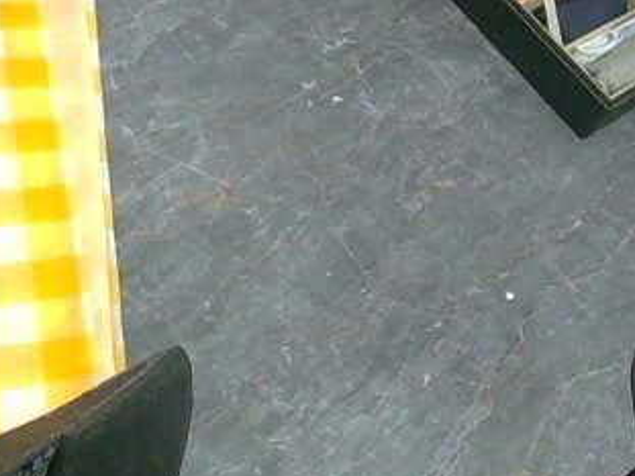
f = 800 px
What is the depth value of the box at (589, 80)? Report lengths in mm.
Around 648 mm.
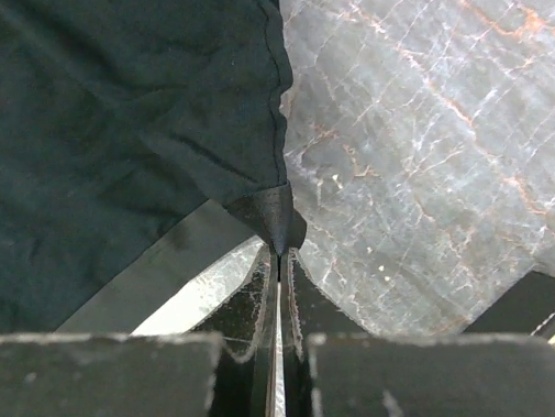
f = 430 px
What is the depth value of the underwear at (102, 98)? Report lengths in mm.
Around 212 mm.
